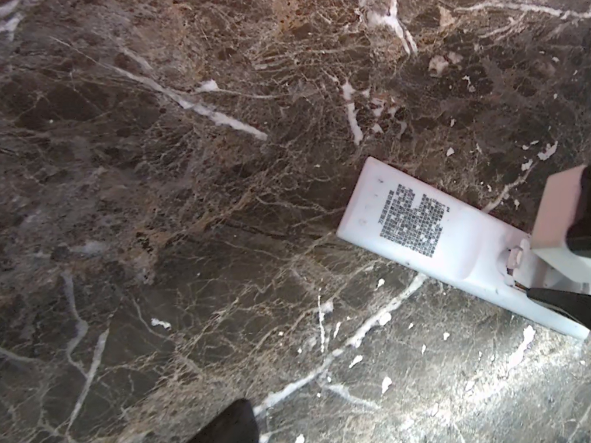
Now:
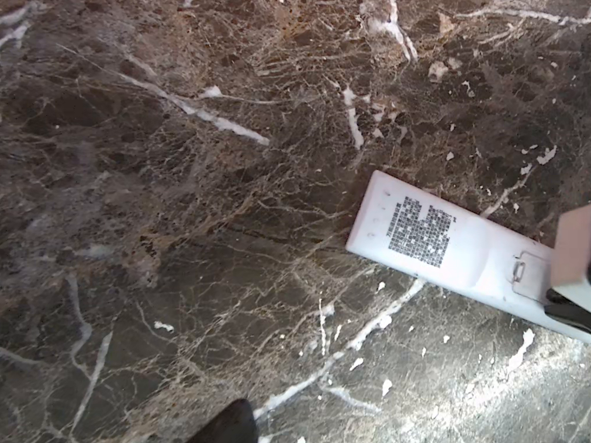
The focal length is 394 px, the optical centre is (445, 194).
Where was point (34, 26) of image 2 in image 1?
[26, 18]
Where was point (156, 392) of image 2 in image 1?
[153, 390]
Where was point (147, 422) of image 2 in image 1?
[144, 420]
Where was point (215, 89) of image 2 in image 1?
[212, 83]
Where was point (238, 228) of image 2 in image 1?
[236, 224]
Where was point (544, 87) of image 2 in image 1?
[545, 82]
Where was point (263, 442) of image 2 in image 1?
[262, 439]
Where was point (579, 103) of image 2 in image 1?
[580, 98]
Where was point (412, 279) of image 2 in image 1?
[411, 274]
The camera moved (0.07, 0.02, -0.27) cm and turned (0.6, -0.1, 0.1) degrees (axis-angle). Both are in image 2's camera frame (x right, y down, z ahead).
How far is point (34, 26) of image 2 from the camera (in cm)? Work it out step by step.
Same point in image 1: (26, 18)
Lens distortion: small, but non-square pixels can throw off triangulation
Estimated depth ≈ 21.2 cm
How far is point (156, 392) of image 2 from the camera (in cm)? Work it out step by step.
Same point in image 1: (153, 390)
Lens distortion: small, but non-square pixels can throw off triangulation
Estimated depth ≈ 20.5 cm
